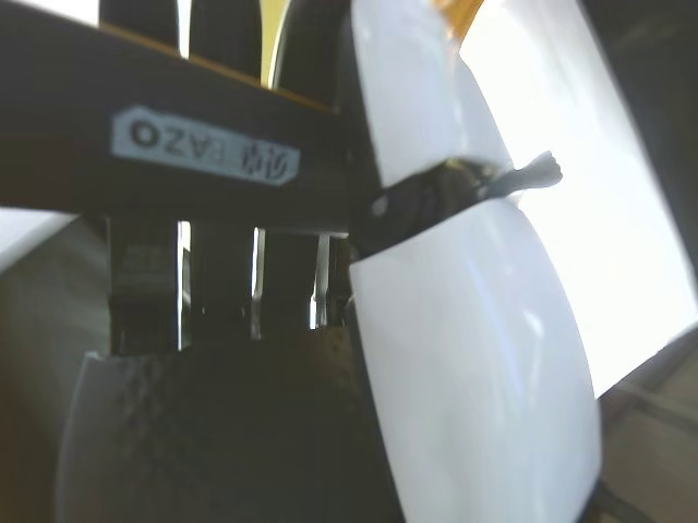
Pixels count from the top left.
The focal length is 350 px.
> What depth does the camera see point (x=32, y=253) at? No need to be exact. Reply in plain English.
Point (x=32, y=253) sits about 0.40 metres away.
